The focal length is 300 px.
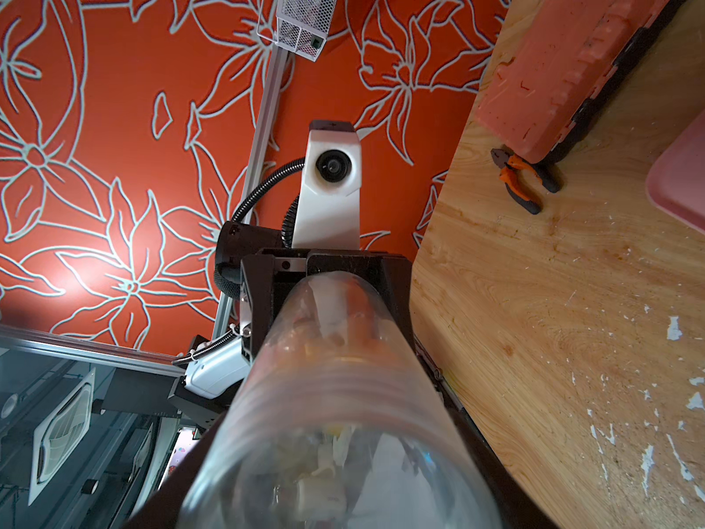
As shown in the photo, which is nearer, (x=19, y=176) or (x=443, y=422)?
(x=443, y=422)

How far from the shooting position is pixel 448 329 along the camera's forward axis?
55.5 cm

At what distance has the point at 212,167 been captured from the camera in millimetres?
630

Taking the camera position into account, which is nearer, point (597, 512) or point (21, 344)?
point (597, 512)

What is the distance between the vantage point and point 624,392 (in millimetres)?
291

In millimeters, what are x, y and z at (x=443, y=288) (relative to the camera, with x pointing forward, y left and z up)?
(600, -179, -44)

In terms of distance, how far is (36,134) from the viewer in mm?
550

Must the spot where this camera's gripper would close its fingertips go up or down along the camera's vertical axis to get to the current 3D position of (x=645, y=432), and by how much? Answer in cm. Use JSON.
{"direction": "down", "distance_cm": 8.7}

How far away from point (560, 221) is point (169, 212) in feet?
2.375

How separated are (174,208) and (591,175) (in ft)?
2.422

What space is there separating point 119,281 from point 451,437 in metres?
0.824

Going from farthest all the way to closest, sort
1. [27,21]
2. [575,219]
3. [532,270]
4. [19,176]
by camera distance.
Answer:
[19,176] > [27,21] > [532,270] > [575,219]

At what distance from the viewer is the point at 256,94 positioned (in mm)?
605

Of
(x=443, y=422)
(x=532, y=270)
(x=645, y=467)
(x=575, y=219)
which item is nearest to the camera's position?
(x=443, y=422)

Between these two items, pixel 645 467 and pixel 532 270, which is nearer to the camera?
pixel 645 467

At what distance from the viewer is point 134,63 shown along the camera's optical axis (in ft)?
1.794

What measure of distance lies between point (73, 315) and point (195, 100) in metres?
0.549

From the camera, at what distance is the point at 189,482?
64 millimetres

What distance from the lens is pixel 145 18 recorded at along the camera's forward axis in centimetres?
53.0

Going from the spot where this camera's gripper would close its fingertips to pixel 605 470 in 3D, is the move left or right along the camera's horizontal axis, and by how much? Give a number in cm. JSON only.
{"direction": "right", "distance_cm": 23.8}

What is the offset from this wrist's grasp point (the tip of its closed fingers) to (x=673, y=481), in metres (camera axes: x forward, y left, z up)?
(0.153, -0.256, -0.111)

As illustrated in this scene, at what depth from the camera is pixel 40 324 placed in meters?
0.662

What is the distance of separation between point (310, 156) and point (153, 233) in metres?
0.642

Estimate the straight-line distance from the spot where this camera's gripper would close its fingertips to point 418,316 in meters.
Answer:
0.591

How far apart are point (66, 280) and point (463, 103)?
98.8 centimetres

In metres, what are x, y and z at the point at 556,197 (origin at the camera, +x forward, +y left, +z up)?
(0.406, -0.272, 0.083)

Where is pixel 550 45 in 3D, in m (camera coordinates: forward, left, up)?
(0.399, -0.262, 0.271)
